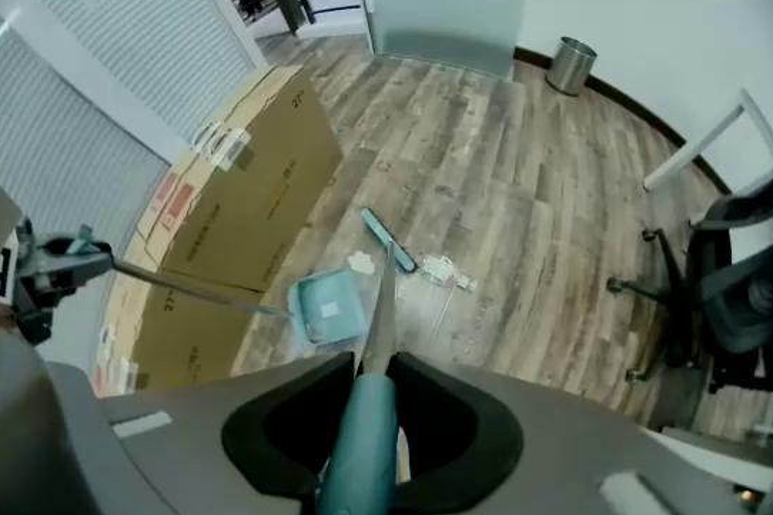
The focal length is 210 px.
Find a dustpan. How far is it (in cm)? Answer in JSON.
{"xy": [328, 310], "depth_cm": 72.3}
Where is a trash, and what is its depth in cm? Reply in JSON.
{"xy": [444, 271], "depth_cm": 71.0}
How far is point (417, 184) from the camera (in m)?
0.828
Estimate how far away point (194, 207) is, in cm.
40.9
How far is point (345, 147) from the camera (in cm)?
94.7
